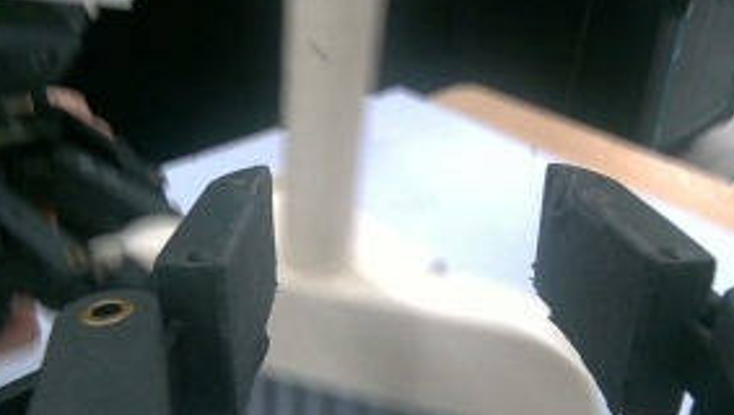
Q1. How far apart are point column 130, row 190 and point column 40, row 229 in real space, point to point? Use a full sentence.
A1. Taking depth into account, point column 130, row 190 and point column 40, row 229 are 4.1 cm apart.

Q2. Please tell me whether point column 208, row 229 or point column 40, row 229 is farther from the camera. Use a full sentence.
A2. As for point column 208, row 229 and point column 40, row 229, the farther away is point column 40, row 229.

Q3. Point column 545, row 84: more than 60 cm from the lens or not? Yes or no?
A3. yes

Q4. How far is point column 665, row 22 to point column 673, row 102? Use a full sentence.
A4. The direct distance between point column 665, row 22 and point column 673, row 102 works out to 29.4 cm.

Q5. I'd like to know which is nearer the camera: point column 130, row 190 or point column 711, row 307. Use a full sentence.
A5. When point column 130, row 190 and point column 711, row 307 are compared by distance to the camera, the closer is point column 711, row 307.

Q6. In terms of depth, which comes first from the camera: point column 665, row 22 or point column 673, row 102? Use a full sentence.
A6. The nearer to the camera, of point column 665, row 22 and point column 673, row 102, is point column 665, row 22.

